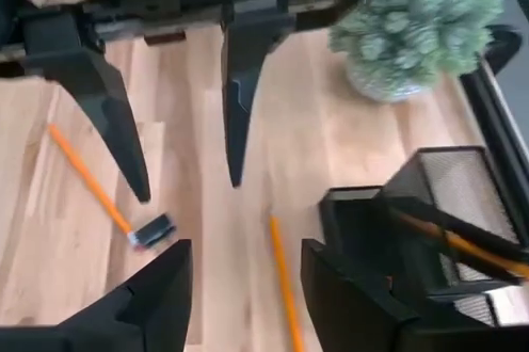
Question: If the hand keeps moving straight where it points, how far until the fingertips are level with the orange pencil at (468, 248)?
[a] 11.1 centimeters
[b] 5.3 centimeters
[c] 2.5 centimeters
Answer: [a] 11.1 centimeters

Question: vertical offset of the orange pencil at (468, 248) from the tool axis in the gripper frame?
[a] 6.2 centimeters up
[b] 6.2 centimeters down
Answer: [b] 6.2 centimeters down

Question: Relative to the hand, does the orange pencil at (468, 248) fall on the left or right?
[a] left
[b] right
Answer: [b] right

